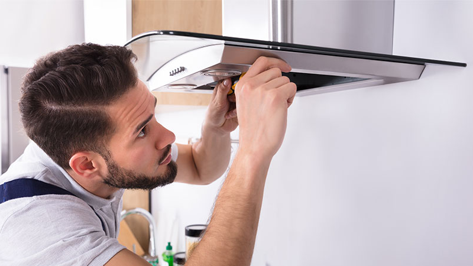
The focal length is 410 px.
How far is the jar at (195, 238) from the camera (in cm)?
156.6
